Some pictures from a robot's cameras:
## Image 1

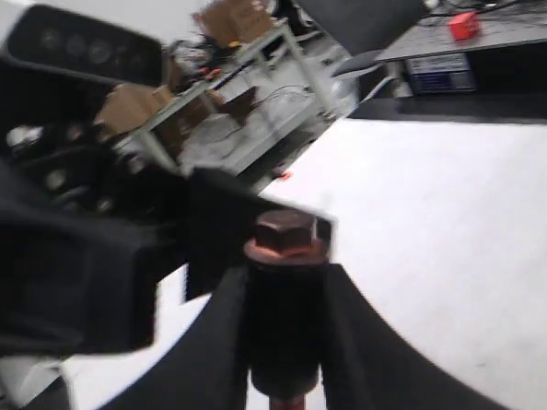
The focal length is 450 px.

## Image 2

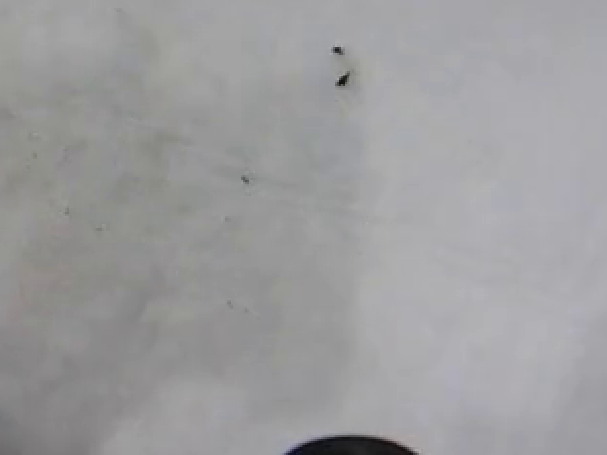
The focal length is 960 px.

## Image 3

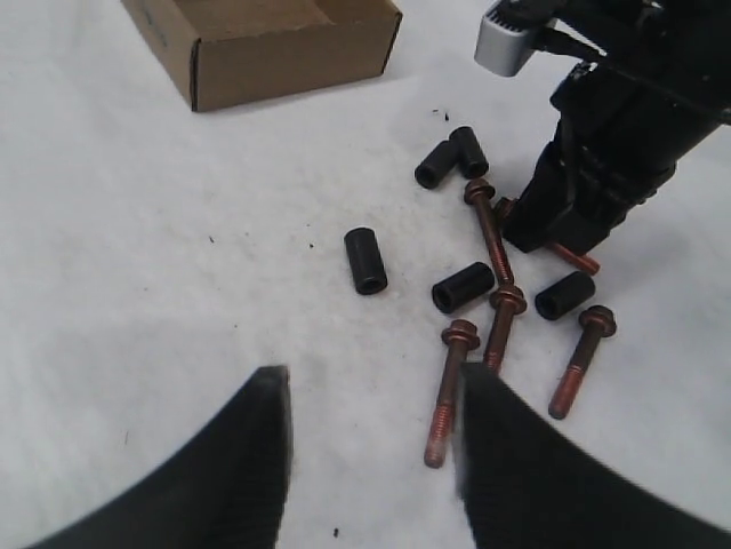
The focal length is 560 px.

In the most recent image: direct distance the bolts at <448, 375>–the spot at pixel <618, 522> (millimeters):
213
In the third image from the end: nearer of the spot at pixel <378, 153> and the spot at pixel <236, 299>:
spot at pixel <236, 299>
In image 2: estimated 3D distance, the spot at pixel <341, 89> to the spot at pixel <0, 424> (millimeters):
143
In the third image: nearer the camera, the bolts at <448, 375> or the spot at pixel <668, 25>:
spot at pixel <668, 25>
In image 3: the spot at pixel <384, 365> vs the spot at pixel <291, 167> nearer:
spot at pixel <384, 365>
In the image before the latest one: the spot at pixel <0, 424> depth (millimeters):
287
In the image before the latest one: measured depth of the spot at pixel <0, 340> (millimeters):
292
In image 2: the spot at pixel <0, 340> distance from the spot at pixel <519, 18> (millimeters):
184
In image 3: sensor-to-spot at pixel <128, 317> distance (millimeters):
258
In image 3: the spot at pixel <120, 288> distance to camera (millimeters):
265
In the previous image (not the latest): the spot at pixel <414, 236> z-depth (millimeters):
291
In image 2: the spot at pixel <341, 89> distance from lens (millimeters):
296
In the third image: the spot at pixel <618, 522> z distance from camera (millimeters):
64
